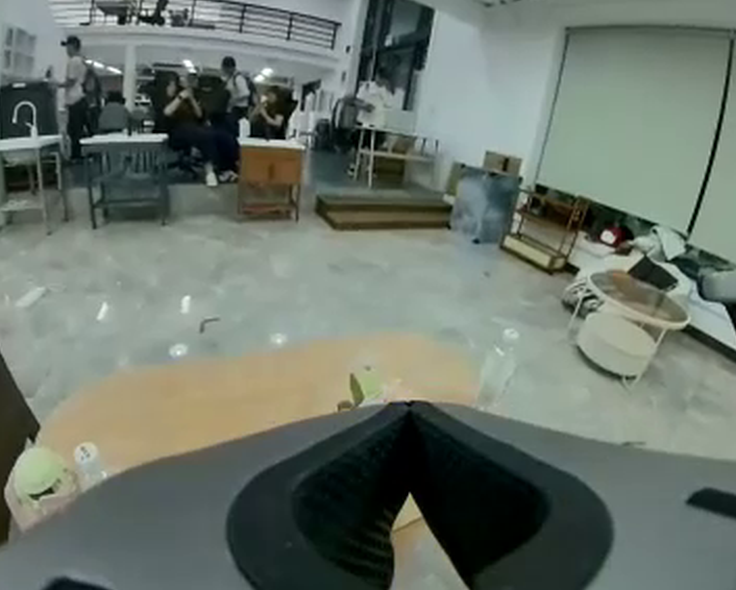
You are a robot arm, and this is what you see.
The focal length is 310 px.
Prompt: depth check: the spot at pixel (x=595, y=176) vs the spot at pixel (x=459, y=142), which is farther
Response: spot at pixel (x=459, y=142)

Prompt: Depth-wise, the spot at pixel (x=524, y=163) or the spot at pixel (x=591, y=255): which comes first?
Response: spot at pixel (x=591, y=255)

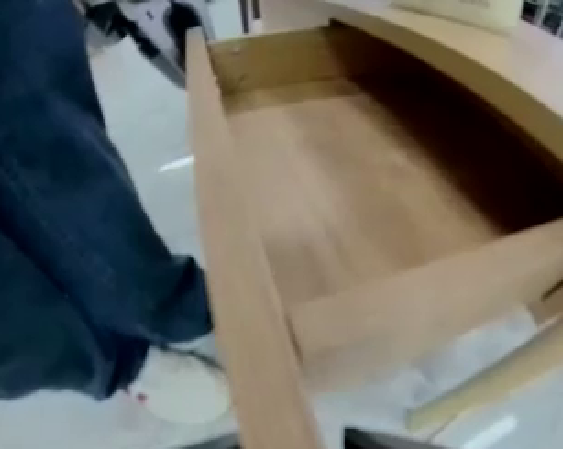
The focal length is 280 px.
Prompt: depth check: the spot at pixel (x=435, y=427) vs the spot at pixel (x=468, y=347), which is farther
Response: spot at pixel (x=468, y=347)

